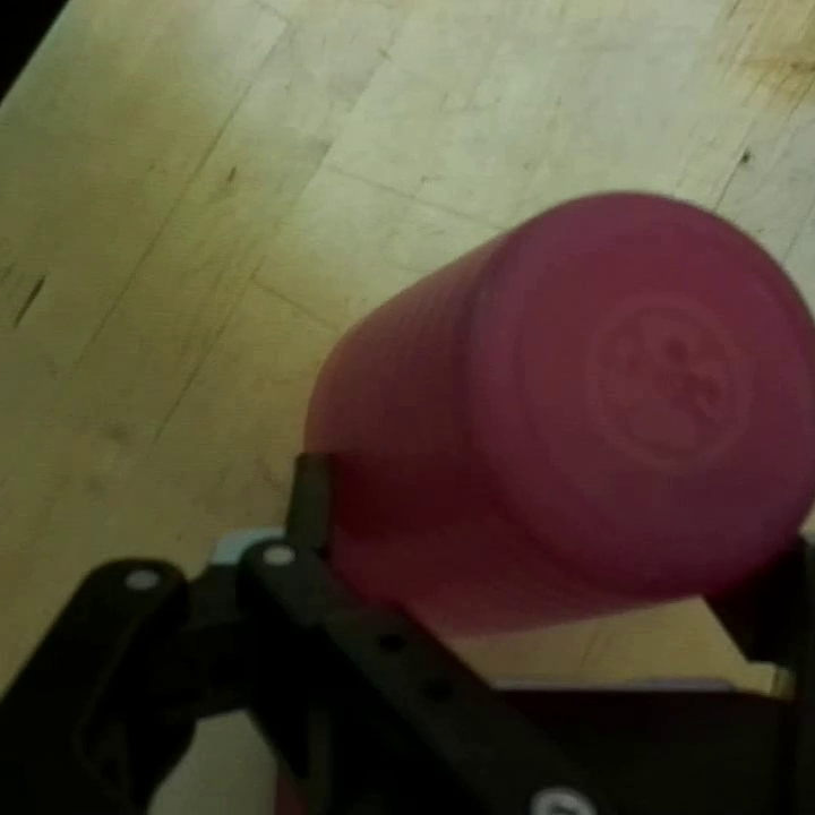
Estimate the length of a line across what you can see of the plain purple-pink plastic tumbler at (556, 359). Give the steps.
Physical size ~ 5.9 cm
Opposite edges: (530, 221), (606, 611)
Size in pixels = sqrt((606 - 530)**2 + (611 - 221)**2) = 397 px
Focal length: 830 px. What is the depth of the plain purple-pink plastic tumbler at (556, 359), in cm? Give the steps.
Distance = focal length * physical size / size in pixels = 830 * 5.9 / 397 = 12.3 cm
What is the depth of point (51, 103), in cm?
18.8
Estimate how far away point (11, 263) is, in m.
0.185
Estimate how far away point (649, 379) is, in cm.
11.9
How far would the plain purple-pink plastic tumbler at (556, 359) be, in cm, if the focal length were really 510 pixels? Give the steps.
Distance = focal length * physical size / size in pixels = 510 * 5.9 / 397 = 7.6 cm
